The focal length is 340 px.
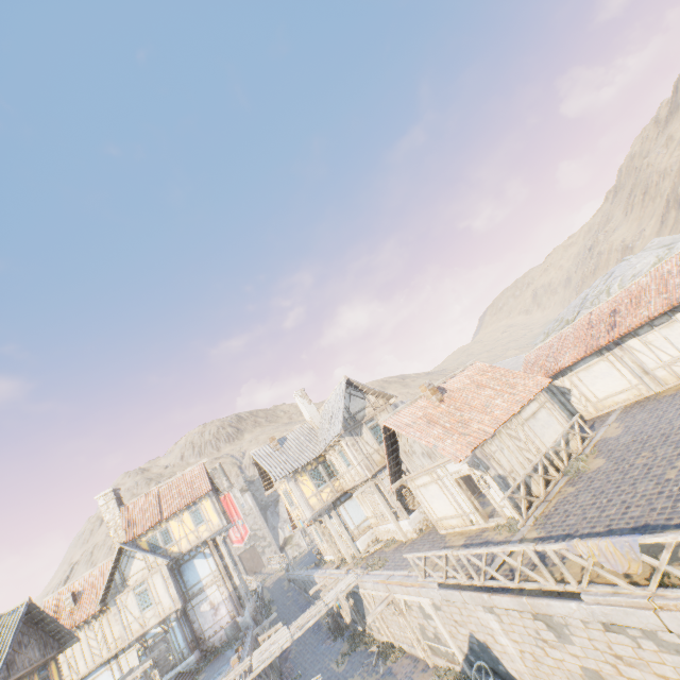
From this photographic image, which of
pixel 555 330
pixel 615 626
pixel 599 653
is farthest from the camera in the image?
pixel 555 330

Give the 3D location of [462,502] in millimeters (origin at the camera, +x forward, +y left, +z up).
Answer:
(14992, -5411, -7145)

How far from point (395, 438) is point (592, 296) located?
24.3 metres

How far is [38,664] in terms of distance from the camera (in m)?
17.1

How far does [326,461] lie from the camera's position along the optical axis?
24.5 m

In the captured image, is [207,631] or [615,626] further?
[207,631]

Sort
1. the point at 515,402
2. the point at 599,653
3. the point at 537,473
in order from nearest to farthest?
the point at 599,653 → the point at 537,473 → the point at 515,402

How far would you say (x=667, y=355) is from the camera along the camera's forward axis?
14.9 meters

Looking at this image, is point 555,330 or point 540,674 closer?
point 540,674

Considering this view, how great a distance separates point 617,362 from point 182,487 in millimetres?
31978

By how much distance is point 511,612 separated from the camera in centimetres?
944

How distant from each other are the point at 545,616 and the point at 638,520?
339 centimetres

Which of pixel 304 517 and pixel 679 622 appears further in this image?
pixel 304 517

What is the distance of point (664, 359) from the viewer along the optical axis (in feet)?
49.5

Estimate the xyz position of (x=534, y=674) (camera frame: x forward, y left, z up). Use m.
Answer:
(9.55, -5.48, -9.39)

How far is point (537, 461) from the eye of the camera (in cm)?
1373

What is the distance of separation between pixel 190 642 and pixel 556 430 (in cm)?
2791

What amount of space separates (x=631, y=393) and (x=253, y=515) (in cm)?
5891

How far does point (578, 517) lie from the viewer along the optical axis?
34.4 feet

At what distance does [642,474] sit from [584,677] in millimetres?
5696

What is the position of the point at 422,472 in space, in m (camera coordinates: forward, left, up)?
(16.53, -4.00, -6.43)

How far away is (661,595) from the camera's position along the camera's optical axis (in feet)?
20.2

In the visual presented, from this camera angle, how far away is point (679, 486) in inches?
348
